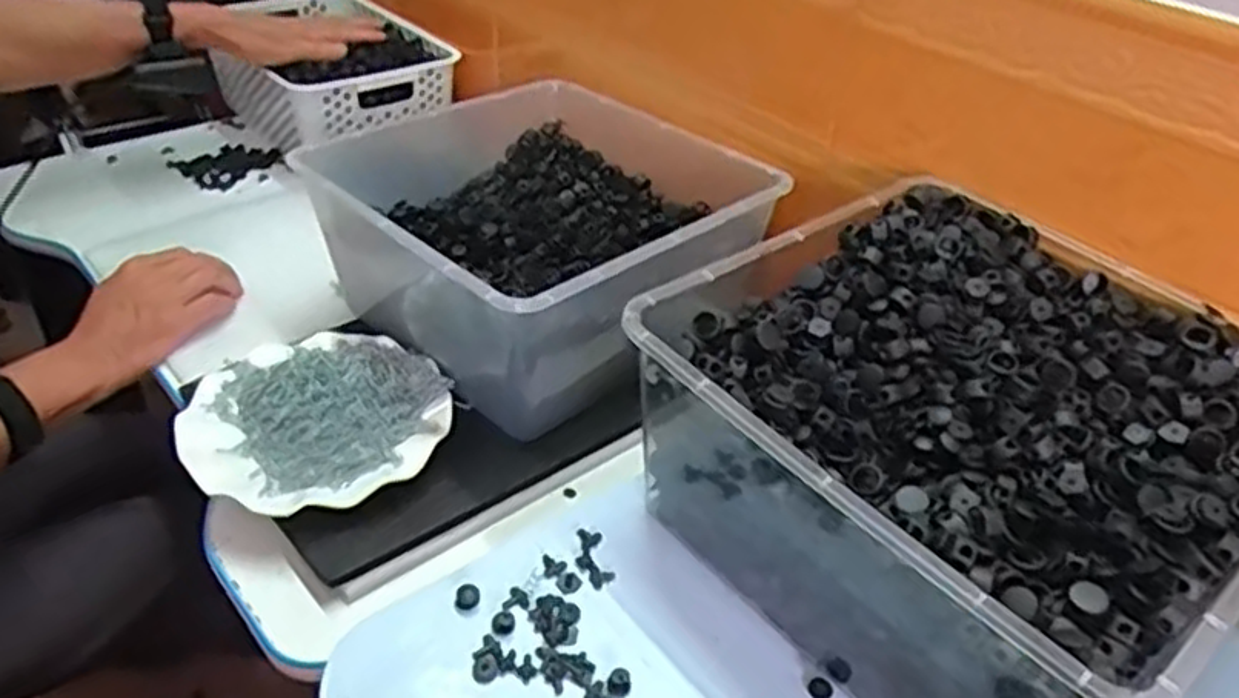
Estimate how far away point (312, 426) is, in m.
0.67
